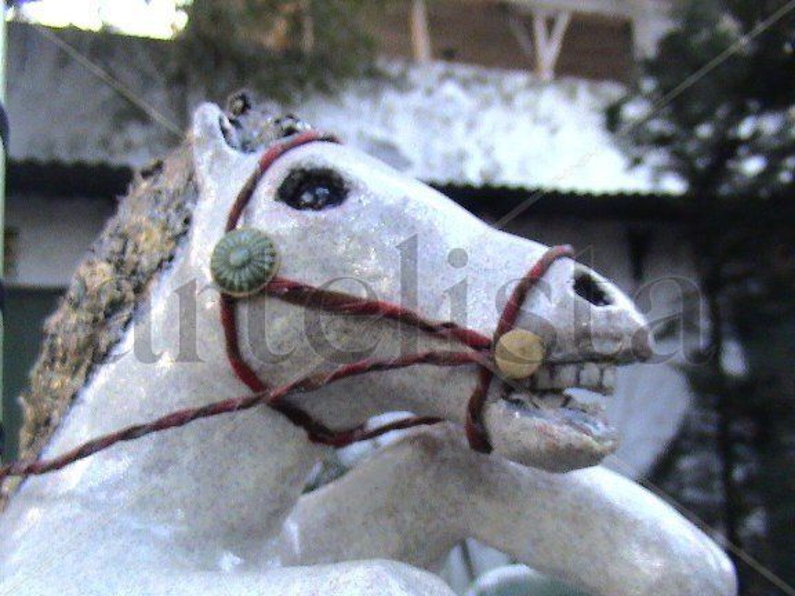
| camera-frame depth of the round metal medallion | 45 cm |
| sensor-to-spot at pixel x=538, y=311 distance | 43 cm |
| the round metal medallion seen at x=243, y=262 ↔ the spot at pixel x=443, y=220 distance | 7 cm |
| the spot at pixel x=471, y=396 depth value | 44 cm |
